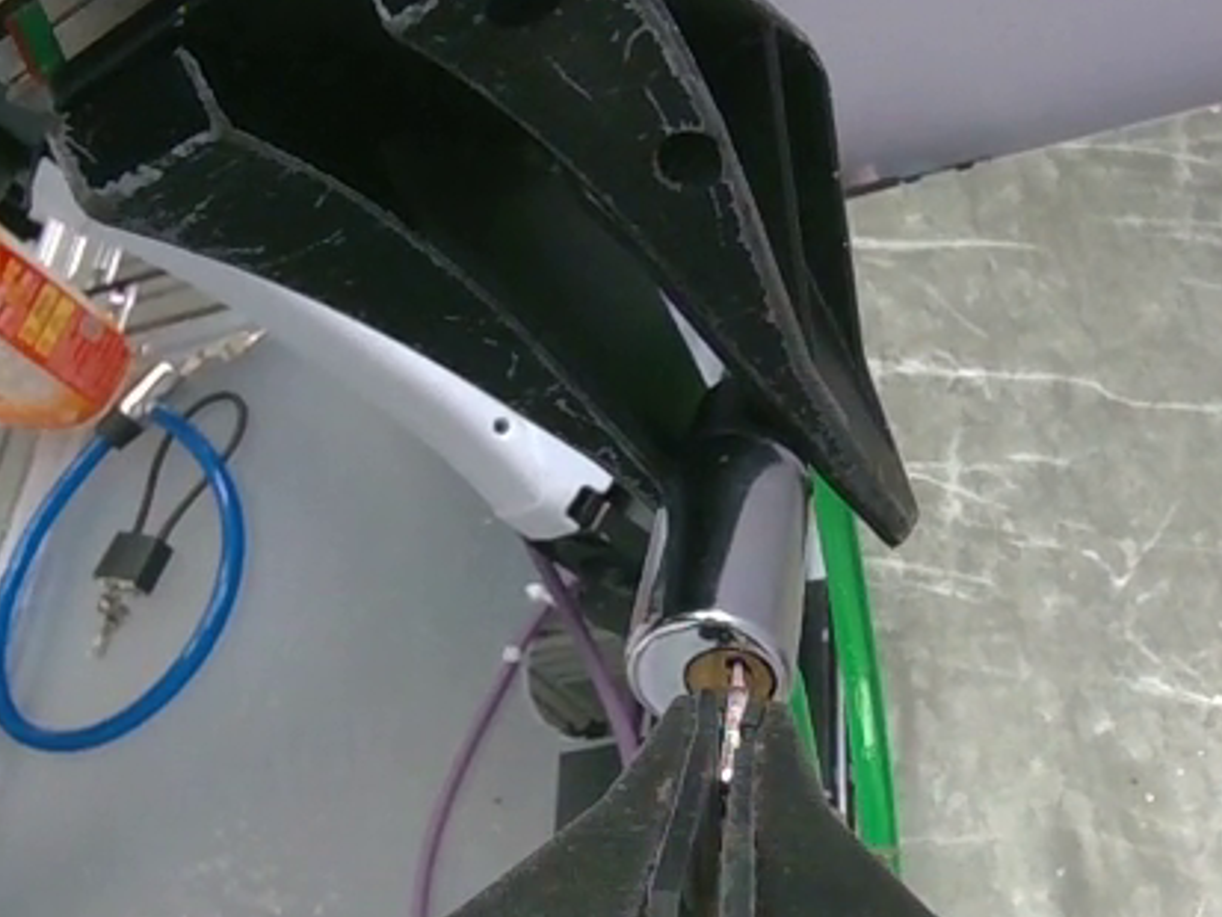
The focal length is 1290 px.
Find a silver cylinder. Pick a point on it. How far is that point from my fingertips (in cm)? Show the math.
Where the fingertips would meet: pixel (730, 726), depth ≈ 14.9 cm
Silver cylinder: pixel (717, 601), depth ≈ 15.9 cm
Ahead = object depth - fingertip depth = 15.9 - 14.9 = 1.0 cm
Right of the fingertips ≈ -0.2 cm
Down from the fingertips ≈ -1.4 cm
Straight-line distance = sqrt(ahead^2 + right^2 + down^2) = sqrt(1.0^2 + (-0.2)^2 + (-1.4)^2) = 1.7 cm
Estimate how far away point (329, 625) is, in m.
0.67
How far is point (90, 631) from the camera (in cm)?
72.8
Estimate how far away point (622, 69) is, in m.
0.14
